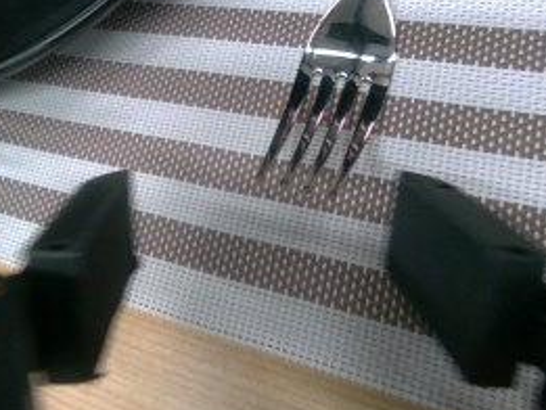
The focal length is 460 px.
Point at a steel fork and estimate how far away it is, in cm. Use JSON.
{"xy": [348, 59], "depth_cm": 12.3}
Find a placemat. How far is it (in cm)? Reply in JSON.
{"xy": [524, 107], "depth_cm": 10.9}
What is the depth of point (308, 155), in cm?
12.1
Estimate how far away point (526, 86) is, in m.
0.110
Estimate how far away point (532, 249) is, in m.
0.065
